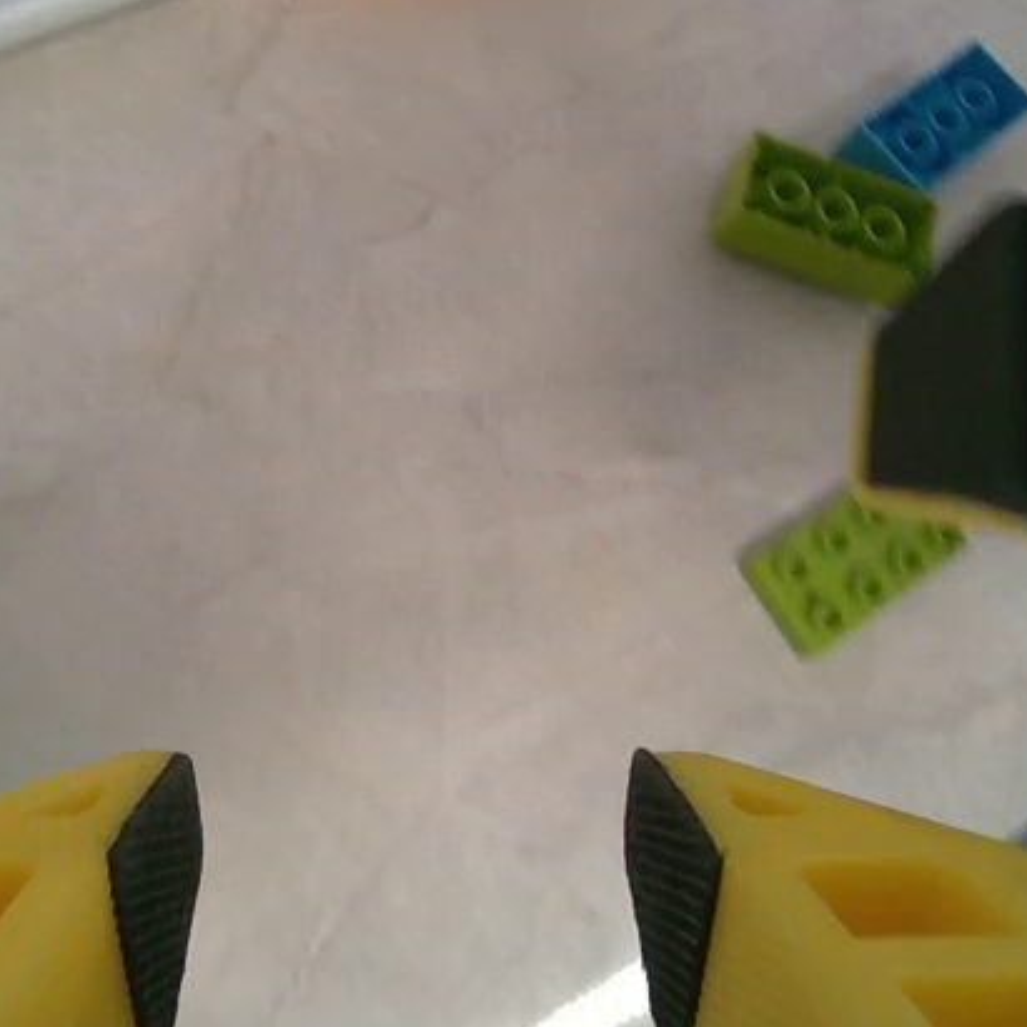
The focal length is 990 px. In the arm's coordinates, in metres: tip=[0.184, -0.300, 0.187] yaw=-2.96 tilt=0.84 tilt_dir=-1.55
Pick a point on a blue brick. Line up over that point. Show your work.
Blue brick: at (940, 111)
Where the gripper would land: (293, 810)
Gap right in the picture ≈ 0.203 m
Gap up in the picture ≈ 0.214 m
Picture right, in the arm's axes = (cos(yaw), sin(yaw)) = (cos(-2.96), sin(-2.96)) = (-0.984, -0.181)
Picture up, in the arm's axes = (-sin(yaw), cos(yaw)) = (0.181, -0.984)
Move = gap right × picture right + gap up × picture up = 0.203 × (-0.984, -0.181) + 0.214 × (0.181, -0.984) = (-0.161, -0.247) m
Goal = tip + move = (0.184, -0.300) + (-0.161, -0.247) = (0.023, -0.547) m
Length of the move = √((-0.161)² + (-0.247)²) = 0.295 m
Lined up to begin with (within 0.02 m)? 0.295 ≥ 0.02, so no
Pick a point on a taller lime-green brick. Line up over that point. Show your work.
Taller lime-green brick: at (825, 216)
Where the gripper would land: (293, 810)
Gap right in the picture ≈ 0.160 m
Gap up in the picture ≈ 0.175 m
Picture right, in the arm's axes = (cos(yaw), sin(yaw)) = (cos(-2.96), sin(-2.96)) = (-0.984, -0.181)
Picture up, in the arm's axes = (-sin(yaw), cos(yaw)) = (0.181, -0.984)
Move = gap right × picture right + gap up × picture up = 0.160 × (-0.984, -0.181) + 0.175 × (0.181, -0.984) = (-0.126, -0.201) m
Goal = tip + move = (0.184, -0.300) + (-0.126, -0.201) = (0.058, -0.501) m
Length of the move = √((-0.126)² + (-0.201)²) = 0.237 m
Lined up to begin with (within 0.02 m)? 0.237 ≥ 0.02, so no
